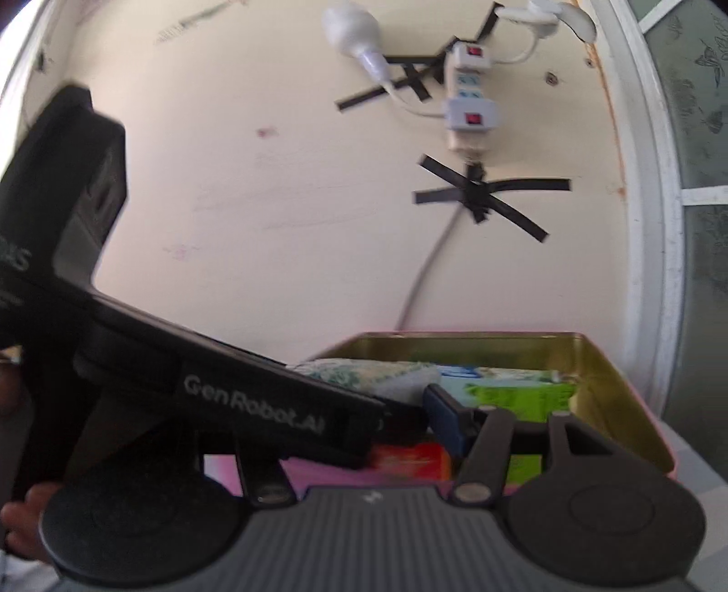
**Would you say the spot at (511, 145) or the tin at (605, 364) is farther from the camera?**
spot at (511, 145)

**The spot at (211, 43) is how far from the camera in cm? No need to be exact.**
43

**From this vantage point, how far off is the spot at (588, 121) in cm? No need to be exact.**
38

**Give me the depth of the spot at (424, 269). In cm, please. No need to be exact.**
47

